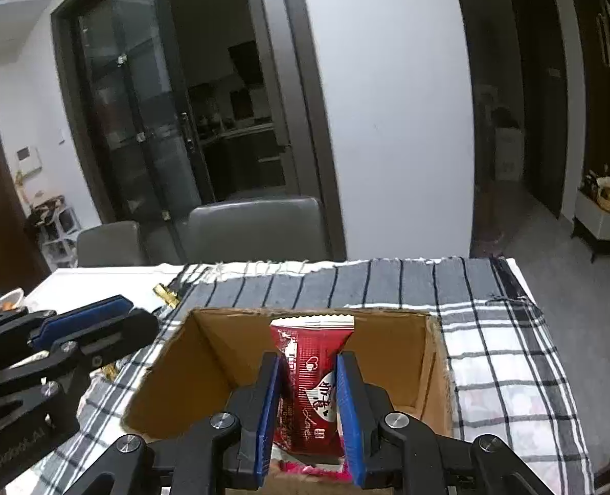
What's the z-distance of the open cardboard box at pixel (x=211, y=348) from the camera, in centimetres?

I'd say 32.1 centimetres.

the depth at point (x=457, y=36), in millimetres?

Maybe 903 millimetres.

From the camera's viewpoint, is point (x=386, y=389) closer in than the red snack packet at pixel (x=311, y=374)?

no

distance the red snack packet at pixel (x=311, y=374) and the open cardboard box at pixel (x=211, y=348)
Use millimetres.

Best guess: 243 millimetres.

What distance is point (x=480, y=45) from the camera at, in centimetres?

The camera is 244.6 centimetres from point (x=480, y=45).

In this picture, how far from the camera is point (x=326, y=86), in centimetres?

Its depth is about 114.7 centimetres.

